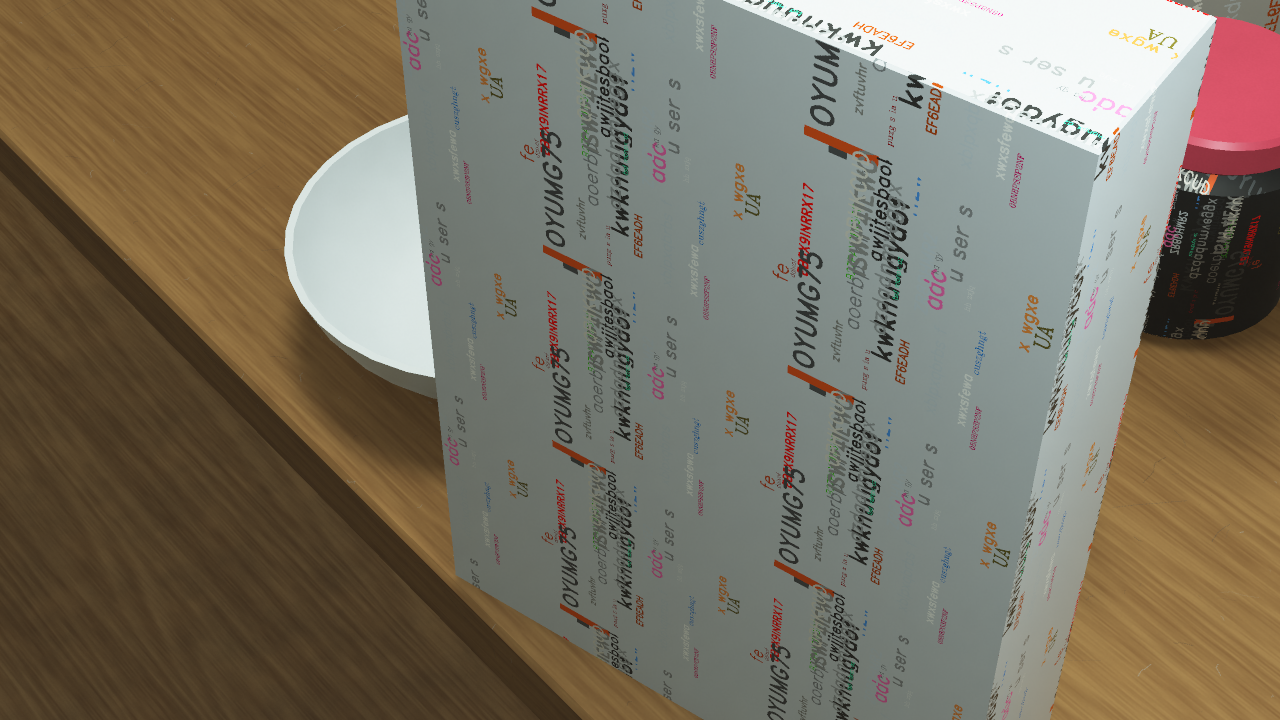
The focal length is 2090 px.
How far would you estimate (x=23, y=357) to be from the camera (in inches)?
80.80

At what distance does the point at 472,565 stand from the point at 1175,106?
320 mm

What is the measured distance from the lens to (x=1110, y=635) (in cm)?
69.9

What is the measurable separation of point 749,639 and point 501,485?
0.095 meters

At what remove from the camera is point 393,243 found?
32.11 inches

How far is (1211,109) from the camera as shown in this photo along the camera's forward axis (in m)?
0.740

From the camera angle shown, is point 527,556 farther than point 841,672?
Yes

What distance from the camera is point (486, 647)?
71.7 cm

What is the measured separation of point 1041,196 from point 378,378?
0.381 metres

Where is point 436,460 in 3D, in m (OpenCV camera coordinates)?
(-0.073, 0.036, 0.754)

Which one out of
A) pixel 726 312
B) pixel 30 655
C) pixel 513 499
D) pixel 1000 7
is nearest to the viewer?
pixel 1000 7

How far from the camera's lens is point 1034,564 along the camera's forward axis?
550mm

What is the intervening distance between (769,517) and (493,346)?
0.322 feet

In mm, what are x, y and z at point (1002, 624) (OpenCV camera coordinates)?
(95, 70, 551)

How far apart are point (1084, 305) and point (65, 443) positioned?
5.344 feet

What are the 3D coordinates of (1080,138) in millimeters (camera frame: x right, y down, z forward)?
(92, -46, 439)

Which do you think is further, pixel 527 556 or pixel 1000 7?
pixel 527 556

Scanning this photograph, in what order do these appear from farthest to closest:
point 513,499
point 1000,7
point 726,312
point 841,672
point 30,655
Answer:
point 30,655 → point 513,499 → point 841,672 → point 726,312 → point 1000,7

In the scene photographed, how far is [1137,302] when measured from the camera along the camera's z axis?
0.521 meters

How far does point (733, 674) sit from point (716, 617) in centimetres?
2.5

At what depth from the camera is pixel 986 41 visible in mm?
462

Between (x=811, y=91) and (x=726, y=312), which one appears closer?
(x=811, y=91)

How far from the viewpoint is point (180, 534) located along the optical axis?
1894 millimetres
